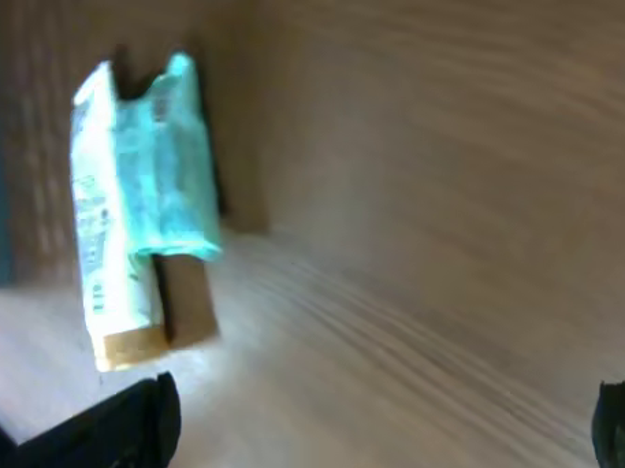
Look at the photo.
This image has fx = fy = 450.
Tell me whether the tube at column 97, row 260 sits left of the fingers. yes
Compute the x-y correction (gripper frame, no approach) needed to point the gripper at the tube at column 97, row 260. 20 centimetres to the left, 7 centimetres down.
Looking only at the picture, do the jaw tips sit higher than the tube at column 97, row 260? No.
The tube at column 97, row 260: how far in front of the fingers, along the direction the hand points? Approx. 20 centimetres.
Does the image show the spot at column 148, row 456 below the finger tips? Yes.
